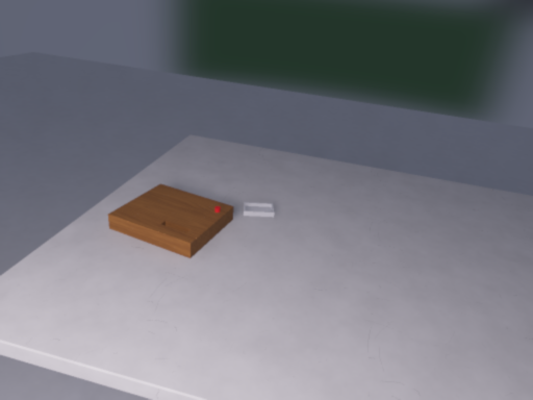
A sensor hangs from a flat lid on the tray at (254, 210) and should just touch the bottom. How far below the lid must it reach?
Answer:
0.008 metres.
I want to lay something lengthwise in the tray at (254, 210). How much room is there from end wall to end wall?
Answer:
0.062 metres.
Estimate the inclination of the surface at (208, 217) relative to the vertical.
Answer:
90 deg.
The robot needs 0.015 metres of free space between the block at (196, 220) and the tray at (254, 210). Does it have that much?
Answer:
Yes.
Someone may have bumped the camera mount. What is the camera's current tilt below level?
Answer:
28 deg.
